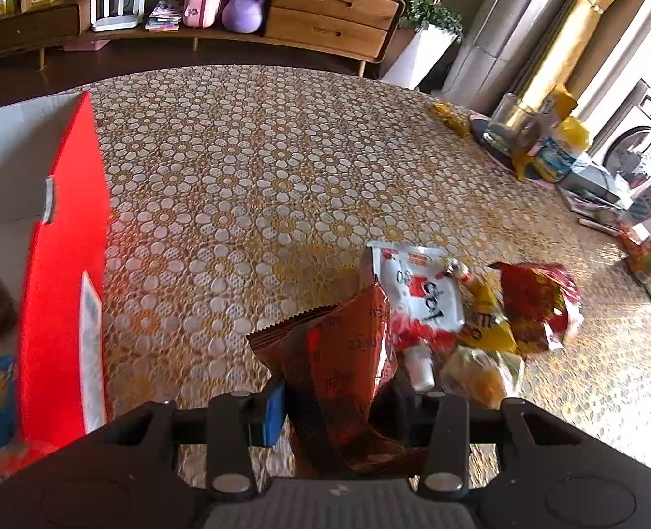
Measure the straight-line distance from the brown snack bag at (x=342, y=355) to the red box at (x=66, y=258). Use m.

0.143 meters

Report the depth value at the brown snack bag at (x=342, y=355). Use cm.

13.2 centimeters

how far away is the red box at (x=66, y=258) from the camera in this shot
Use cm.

14.9 centimeters

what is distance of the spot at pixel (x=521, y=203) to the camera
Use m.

0.427 meters

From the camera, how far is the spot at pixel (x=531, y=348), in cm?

24.3 centimeters

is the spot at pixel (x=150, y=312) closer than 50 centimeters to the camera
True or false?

true

